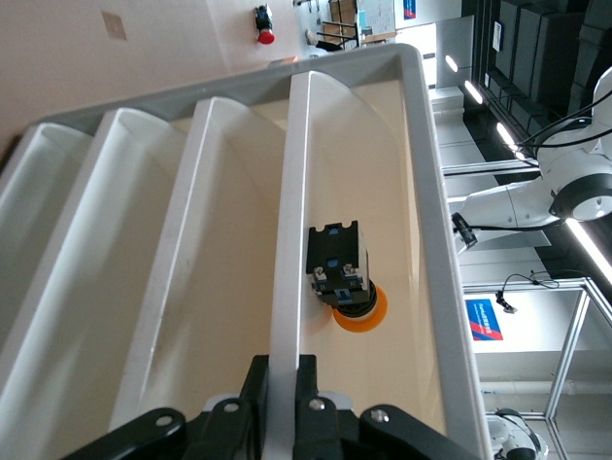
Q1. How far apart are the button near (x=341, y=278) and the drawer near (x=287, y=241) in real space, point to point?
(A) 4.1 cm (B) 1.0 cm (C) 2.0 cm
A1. A

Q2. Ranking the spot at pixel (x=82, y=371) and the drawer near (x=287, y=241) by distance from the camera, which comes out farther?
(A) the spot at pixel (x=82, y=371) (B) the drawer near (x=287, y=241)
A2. A

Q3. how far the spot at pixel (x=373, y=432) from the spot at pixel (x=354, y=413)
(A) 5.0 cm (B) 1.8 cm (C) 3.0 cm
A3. B

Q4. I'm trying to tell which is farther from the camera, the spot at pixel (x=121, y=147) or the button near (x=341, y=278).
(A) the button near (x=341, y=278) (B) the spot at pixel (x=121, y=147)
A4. B

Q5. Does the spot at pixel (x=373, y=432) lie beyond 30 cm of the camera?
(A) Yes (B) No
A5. B

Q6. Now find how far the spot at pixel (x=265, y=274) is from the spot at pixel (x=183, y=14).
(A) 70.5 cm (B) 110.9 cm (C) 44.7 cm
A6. C

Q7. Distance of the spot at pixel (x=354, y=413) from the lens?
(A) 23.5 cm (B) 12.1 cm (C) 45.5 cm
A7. B

